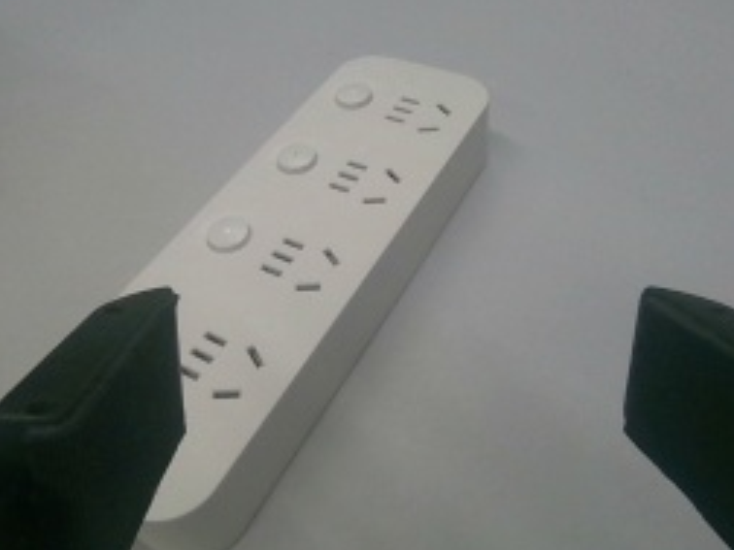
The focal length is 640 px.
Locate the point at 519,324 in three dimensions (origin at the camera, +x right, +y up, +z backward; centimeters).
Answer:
(5.2, -1.7, -22.0)

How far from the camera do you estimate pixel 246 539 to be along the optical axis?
17.7cm

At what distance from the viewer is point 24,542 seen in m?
0.06

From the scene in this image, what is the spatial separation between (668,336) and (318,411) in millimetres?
126

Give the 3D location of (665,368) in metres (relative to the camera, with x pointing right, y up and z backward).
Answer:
(0.041, -0.013, -0.089)

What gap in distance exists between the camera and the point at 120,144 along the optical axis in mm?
299

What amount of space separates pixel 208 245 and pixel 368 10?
0.712 ft

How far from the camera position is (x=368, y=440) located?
7.69 inches

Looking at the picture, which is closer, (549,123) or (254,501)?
(254,501)

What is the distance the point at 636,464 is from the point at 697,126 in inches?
6.54

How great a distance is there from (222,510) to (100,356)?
0.10m

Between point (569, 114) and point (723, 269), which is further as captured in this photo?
point (569, 114)

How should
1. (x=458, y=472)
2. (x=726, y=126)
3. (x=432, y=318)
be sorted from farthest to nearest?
1. (x=726, y=126)
2. (x=432, y=318)
3. (x=458, y=472)

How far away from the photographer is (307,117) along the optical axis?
250 mm

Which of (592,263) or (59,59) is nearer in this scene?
(592,263)

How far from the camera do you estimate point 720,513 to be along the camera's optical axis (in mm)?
80

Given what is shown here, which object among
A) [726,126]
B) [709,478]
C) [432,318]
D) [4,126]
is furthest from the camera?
[4,126]

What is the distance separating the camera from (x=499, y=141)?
0.28 metres

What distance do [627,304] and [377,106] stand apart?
119mm

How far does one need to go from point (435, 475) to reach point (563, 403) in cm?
4.7

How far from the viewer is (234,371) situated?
0.580ft

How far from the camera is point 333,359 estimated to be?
193mm

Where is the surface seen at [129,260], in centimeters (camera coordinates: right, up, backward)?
(-9.5, 0.6, -24.9)
